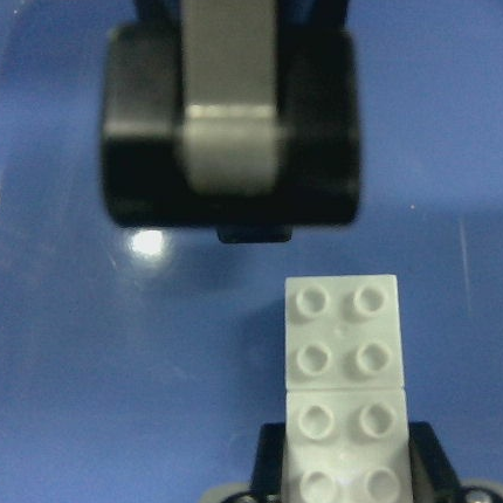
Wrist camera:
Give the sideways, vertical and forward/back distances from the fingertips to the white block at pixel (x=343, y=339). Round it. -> 0 cm left, then 4 cm up, then 1 cm back
